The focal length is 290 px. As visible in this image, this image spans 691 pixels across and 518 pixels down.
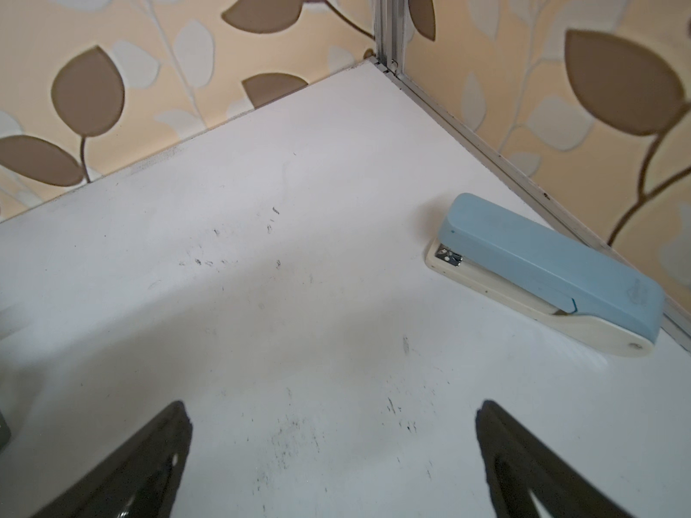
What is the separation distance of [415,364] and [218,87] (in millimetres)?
448

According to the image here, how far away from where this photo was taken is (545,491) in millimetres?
72

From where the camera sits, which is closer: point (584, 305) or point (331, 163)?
point (584, 305)

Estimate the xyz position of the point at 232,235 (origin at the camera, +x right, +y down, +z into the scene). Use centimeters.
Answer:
(-12.9, -2.6, 32.4)

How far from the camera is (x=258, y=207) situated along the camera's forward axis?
34.0 centimetres

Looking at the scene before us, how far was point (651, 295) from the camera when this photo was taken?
19.7cm

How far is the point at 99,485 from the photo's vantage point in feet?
0.202

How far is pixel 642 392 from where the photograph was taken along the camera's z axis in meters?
0.212

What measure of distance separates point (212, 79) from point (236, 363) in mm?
385

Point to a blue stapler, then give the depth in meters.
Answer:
(544,273), 0.204 meters

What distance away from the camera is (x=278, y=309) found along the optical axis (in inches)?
10.73

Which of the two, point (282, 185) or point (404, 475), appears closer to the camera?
point (404, 475)

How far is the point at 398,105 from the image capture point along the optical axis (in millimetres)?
401

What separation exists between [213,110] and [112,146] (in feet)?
0.522

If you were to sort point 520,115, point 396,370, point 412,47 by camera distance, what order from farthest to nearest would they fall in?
point 412,47 > point 520,115 > point 396,370

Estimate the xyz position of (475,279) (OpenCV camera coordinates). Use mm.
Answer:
(109, 16, 252)

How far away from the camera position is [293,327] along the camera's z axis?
262 mm

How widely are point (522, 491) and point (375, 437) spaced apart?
0.150 metres
